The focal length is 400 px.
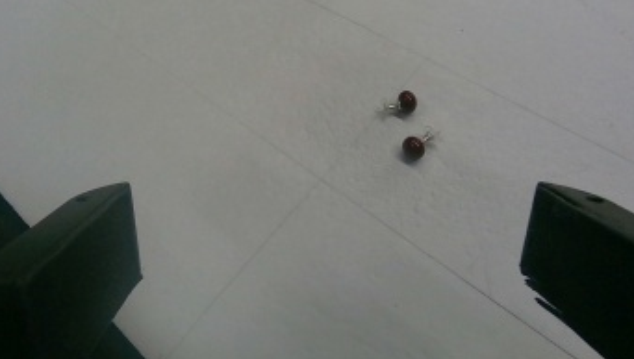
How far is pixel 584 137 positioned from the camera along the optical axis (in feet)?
0.65

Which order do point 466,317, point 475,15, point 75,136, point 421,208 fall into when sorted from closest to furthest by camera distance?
point 466,317 < point 421,208 < point 75,136 < point 475,15

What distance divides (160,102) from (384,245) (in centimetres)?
14.4

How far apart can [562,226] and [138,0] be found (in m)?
0.28

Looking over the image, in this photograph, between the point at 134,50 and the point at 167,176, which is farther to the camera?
the point at 134,50

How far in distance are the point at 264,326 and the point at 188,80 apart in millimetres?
142

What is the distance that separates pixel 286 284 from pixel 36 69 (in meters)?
0.21

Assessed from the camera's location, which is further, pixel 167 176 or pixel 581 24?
pixel 581 24

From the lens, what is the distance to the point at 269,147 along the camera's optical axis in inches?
8.03

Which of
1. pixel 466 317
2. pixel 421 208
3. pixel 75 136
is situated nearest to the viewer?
pixel 466 317

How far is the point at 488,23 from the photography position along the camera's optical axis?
9.15 inches

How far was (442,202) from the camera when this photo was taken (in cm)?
18.7

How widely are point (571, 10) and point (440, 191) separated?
5.53 inches

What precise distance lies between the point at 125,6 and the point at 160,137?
11.3cm

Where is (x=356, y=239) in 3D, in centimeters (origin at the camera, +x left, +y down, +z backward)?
(-1.7, 2.7, -18.1)

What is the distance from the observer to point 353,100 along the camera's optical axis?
213mm

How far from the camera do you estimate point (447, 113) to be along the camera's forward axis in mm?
207

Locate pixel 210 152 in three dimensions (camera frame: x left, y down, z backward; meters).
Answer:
(0.055, -0.014, -0.204)

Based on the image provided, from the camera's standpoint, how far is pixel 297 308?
6.67 inches

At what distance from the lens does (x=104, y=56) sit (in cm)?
23.9

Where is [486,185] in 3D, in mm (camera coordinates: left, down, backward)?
(-77, 3, -189)

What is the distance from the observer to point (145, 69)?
23.2 cm

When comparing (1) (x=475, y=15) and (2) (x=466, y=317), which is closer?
(2) (x=466, y=317)
